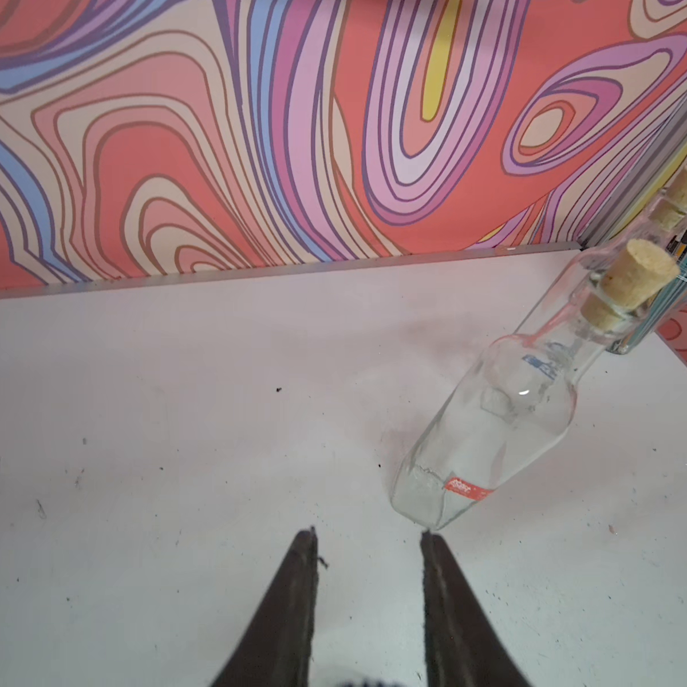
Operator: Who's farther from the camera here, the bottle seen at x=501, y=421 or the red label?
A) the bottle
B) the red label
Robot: B) the red label
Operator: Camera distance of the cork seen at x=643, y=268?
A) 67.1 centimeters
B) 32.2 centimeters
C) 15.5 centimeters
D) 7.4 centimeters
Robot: C) 15.5 centimeters
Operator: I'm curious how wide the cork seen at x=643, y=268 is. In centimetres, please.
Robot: 1.9 centimeters
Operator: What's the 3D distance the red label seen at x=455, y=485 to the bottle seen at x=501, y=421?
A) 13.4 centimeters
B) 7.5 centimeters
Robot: B) 7.5 centimeters
